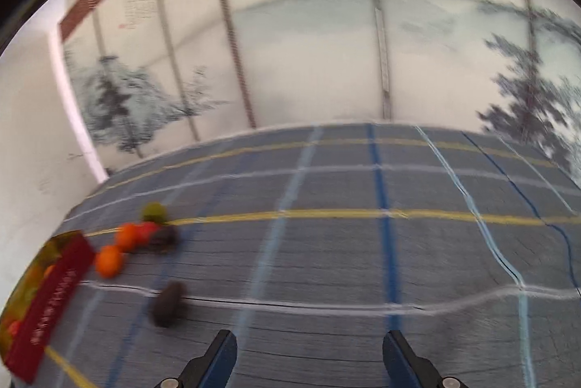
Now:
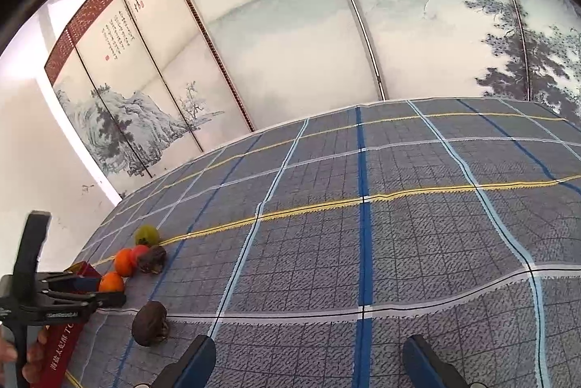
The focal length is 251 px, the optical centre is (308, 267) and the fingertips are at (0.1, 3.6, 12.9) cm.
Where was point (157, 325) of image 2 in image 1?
[175, 307]
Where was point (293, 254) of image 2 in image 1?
[321, 252]
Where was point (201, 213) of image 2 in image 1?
[215, 199]
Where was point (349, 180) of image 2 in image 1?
[367, 192]
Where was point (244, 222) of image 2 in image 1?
[266, 215]
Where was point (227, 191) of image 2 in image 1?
[242, 182]
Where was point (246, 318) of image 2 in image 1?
[280, 307]
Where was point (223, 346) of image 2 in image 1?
[256, 331]
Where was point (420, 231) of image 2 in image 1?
[434, 247]
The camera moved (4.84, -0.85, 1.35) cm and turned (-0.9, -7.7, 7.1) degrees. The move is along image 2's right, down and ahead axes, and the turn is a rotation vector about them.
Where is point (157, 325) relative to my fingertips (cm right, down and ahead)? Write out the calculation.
Same point in image 1: (175, 307)
Lens distortion: too large to triangulate
Depth: about 16.3 cm
Right of the camera: about -11.6 cm
Down from the camera: about 4.5 cm
Offset = (right, down, depth) - fingertips = (-11.6, 4.5, 16.3) - (0.1, 3.6, 12.9) = (-11.7, 0.9, 3.4) cm
Between the fingers? no
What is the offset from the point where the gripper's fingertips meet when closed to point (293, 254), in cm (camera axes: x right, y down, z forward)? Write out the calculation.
Same point in image 1: (321, 252)
Lens distortion: small
With the camera's turn undone = (321, 252) rotated by (0.9, 7.7, -7.1) degrees = (353, 244)
Shift in x = 353 - 293 = 60 px
Pixels from centre = 353 - 308 = 45 px
Depth = (focal length * move right - pixels from centre * move ahead) / shift = (251 * 4.84 - 45 * 1.35) / 60 = (1214.84 - 60.75) / 60 = 1154.09 / 60 = 19.2 cm
Right of the camera = (x - centre x) * depth / focal length = (293 - 308) * 19.2 / 251 = -1.1 cm
Down from the camera = (y - centre y) * depth / focal length = (254 - 267) * 19.2 / 251 = -1.0 cm
Offset = (right, down, depth) - fingertips = (-1.1, -1.0, 19.2) - (0.1, 3.6, 12.9) = (-1.2, -4.6, 6.3) cm
Between the fingers? no
